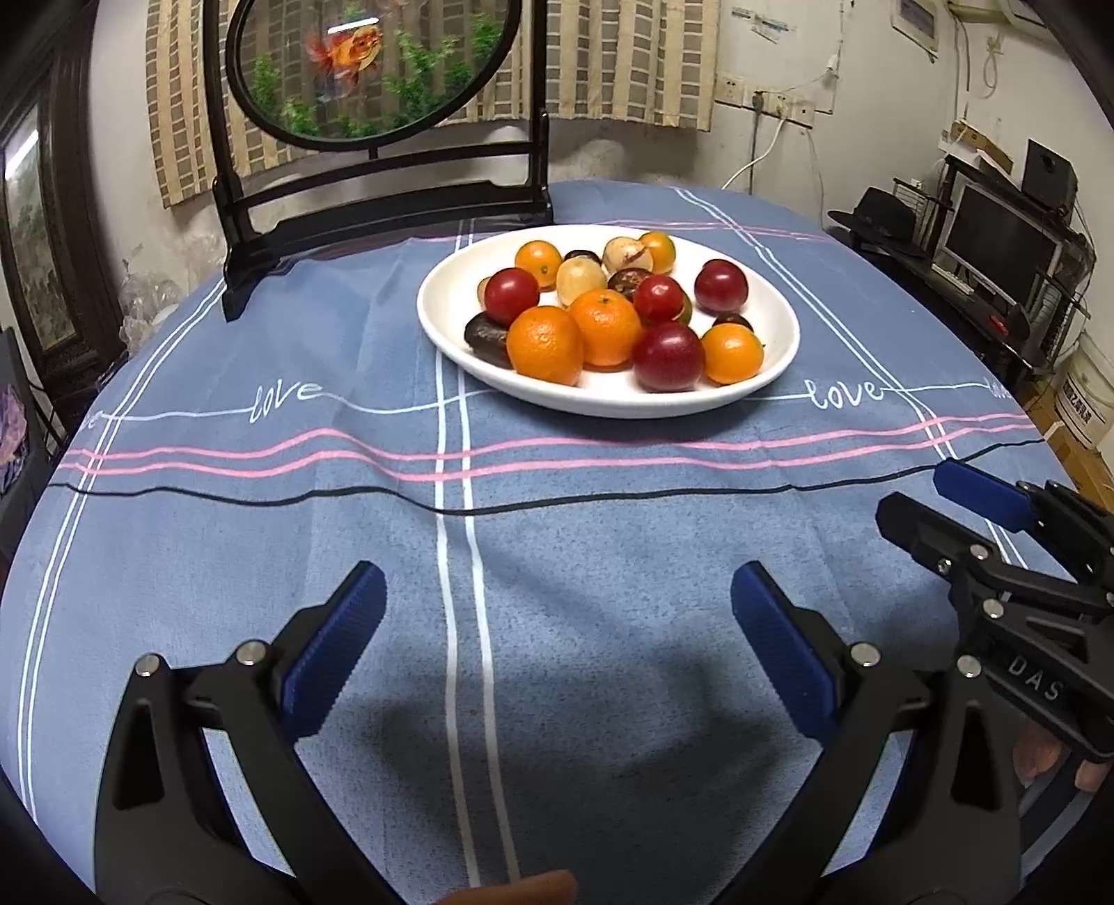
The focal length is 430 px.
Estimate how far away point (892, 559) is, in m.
0.158
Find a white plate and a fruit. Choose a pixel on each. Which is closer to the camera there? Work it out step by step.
White plate: at (446, 296), depth: about 28.0 cm
Fruit: at (543, 337), depth: about 19.7 cm
Depths: 19.7 < 28.0
Answer: fruit
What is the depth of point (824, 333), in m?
0.288
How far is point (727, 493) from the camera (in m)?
0.188
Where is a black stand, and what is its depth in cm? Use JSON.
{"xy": [253, 253], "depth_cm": 35.5}
